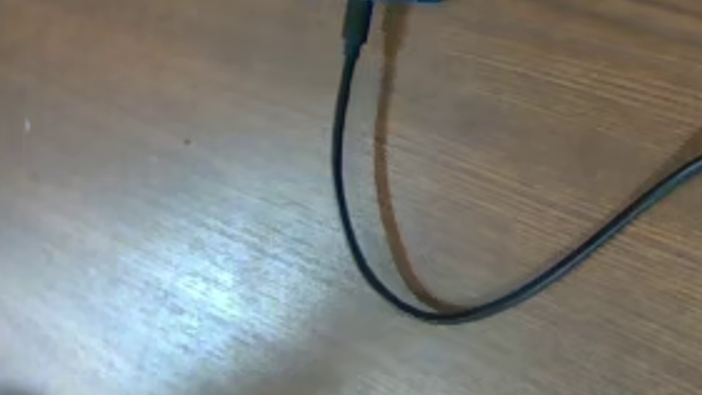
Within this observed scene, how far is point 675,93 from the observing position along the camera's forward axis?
10.41 inches

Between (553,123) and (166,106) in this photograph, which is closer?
(553,123)

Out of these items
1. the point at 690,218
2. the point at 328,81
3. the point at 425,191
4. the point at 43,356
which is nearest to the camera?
the point at 690,218

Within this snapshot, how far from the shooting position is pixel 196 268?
432mm

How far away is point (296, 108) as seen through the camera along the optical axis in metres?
0.382

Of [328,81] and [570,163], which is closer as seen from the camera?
[570,163]

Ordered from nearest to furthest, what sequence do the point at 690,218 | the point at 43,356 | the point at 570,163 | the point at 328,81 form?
1. the point at 690,218
2. the point at 570,163
3. the point at 328,81
4. the point at 43,356

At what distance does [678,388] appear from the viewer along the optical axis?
0.269 m

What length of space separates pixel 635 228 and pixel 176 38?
26.1 cm

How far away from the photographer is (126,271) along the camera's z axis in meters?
0.469

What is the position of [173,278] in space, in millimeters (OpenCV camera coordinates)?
(-88, 42, 444)

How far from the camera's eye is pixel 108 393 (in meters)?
0.486

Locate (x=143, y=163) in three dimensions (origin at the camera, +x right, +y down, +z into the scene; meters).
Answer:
(-0.106, -0.018, 0.455)

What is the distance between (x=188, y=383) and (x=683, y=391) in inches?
10.34

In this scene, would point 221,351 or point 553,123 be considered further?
point 221,351

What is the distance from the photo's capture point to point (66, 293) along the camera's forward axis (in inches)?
19.96

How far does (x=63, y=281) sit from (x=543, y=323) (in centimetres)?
31.2

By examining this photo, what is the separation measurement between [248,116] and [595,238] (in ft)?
0.615

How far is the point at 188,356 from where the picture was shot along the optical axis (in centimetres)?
44.0

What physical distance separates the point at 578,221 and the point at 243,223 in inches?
6.97

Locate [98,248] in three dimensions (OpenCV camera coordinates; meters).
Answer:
(-0.136, 0.028, 0.485)

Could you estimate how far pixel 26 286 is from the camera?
1.751 ft

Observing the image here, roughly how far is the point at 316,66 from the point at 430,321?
0.411 ft
